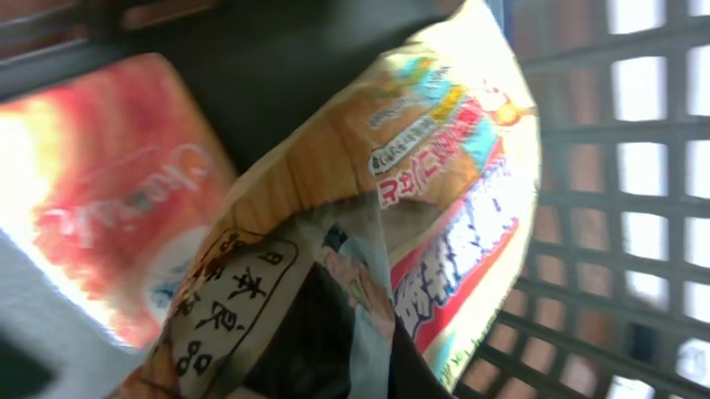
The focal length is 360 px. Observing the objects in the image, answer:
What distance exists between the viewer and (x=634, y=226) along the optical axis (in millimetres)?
168

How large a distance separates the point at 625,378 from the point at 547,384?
38 millimetres

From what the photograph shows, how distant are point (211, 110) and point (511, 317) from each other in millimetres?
216

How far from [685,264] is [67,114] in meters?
0.236

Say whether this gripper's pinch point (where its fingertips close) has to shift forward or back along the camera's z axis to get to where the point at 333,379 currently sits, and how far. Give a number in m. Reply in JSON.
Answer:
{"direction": "back", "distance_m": 0.033}

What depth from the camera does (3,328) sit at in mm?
106

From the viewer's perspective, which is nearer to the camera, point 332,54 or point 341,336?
point 341,336

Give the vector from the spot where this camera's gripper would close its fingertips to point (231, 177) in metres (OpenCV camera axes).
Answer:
(-0.041, -0.041, 0.024)

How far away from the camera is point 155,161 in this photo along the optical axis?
0.102 meters

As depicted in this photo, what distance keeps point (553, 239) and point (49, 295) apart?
0.226m

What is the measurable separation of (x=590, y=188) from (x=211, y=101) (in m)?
0.174

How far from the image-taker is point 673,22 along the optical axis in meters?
0.124

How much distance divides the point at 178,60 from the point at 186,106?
0.94 inches

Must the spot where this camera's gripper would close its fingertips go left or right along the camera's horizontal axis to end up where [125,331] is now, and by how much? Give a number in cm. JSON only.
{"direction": "left", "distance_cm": 6.6}

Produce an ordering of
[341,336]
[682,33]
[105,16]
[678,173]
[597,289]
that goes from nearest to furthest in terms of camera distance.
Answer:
[341,336]
[105,16]
[682,33]
[678,173]
[597,289]

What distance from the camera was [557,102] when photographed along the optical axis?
6.46 inches

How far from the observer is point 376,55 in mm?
170

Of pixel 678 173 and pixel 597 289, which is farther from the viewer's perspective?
pixel 597 289

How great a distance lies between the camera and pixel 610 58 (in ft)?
0.465

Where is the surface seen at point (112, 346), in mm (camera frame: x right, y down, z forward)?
(-85, 51, 124)

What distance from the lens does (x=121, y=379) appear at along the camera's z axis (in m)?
0.127

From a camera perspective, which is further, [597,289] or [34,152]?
[597,289]

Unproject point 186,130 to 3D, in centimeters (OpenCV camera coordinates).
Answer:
(-5.1, -2.1, 10.7)

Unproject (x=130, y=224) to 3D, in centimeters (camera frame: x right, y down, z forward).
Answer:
(-6.4, 0.7, 10.0)

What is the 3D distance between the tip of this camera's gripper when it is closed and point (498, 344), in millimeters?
175

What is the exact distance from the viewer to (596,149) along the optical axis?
0.534 ft

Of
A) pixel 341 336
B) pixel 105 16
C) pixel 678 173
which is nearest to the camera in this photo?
pixel 341 336
